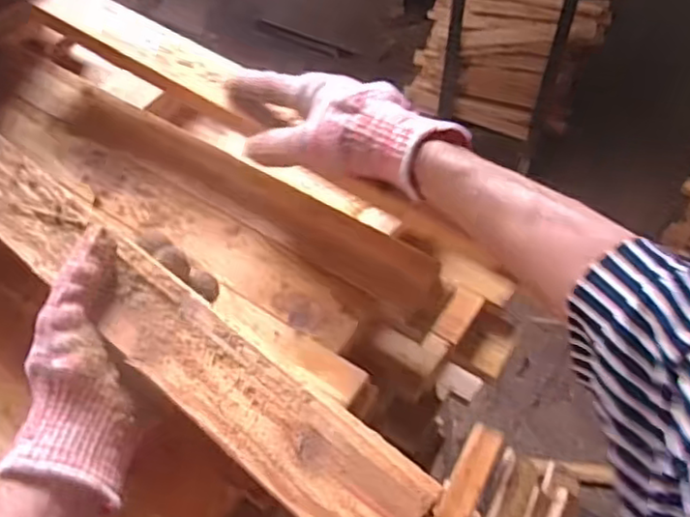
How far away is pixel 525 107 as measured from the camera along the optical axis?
2612 millimetres

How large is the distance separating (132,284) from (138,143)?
198 millimetres

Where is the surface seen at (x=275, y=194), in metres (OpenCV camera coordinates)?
(-0.055, -0.051, 0.521)

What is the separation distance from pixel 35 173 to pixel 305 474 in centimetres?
28.0

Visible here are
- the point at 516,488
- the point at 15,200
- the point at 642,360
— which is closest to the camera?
the point at 642,360

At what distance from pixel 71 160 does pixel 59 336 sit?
0.24m

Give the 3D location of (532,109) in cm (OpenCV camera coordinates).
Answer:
(73.7, -58.7, 259.2)

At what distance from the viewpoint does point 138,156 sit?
0.55 meters

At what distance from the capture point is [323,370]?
1.453 ft

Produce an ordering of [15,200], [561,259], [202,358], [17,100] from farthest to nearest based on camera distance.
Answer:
[17,100] → [15,200] → [202,358] → [561,259]

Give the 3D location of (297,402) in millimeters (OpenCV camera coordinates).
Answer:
(-26, 78, 364)

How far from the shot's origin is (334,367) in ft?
1.45

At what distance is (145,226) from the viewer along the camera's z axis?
0.51 metres

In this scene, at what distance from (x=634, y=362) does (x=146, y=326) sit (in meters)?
0.26

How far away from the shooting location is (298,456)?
0.35m

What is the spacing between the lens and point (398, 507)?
33.4 centimetres

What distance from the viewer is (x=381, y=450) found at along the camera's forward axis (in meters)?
0.35

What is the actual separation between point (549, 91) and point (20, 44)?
2.21 meters

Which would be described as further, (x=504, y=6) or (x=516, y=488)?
(x=504, y=6)

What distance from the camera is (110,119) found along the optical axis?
581 mm

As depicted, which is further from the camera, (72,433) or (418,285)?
(418,285)

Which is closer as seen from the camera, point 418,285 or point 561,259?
point 561,259

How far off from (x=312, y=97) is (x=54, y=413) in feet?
0.84
